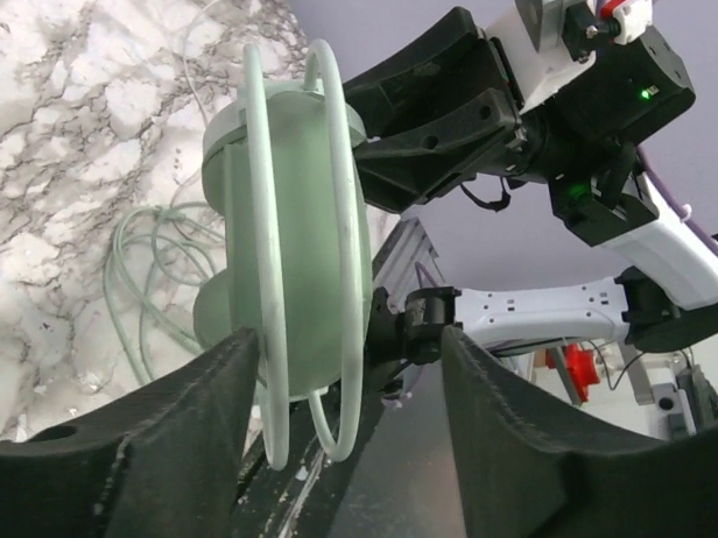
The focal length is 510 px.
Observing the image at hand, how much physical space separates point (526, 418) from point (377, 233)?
74.9 centimetres

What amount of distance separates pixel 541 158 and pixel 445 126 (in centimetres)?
10.4

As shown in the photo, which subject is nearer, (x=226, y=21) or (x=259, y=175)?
(x=259, y=175)

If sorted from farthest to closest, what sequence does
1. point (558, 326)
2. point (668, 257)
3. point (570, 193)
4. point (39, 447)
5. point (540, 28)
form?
point (558, 326), point (668, 257), point (570, 193), point (540, 28), point (39, 447)

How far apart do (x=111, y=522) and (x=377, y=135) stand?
0.30 metres

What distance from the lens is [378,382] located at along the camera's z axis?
0.69 metres

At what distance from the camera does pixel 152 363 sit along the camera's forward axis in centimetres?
44.0

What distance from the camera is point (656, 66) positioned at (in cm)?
28.4

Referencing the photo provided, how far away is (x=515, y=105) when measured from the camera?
27.9cm

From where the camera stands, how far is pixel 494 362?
11.1 cm

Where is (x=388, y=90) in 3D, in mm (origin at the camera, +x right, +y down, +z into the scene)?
(18, -109, 307)

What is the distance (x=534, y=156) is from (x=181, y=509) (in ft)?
1.03

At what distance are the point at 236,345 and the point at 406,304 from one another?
1.780 ft

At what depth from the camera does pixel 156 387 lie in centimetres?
9.7

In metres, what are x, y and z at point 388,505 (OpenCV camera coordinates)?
(0.039, 0.312, 0.656)

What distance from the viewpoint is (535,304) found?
0.59m

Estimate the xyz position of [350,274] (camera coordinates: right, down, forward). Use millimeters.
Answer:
(-3, 2, 160)

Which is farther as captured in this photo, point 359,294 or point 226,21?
point 226,21

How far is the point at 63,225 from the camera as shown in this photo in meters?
0.41

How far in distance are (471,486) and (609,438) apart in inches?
1.70

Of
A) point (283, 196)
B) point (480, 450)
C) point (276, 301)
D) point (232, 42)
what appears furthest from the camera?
point (232, 42)

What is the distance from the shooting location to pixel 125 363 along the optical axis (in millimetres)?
422

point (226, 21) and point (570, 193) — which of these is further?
point (226, 21)
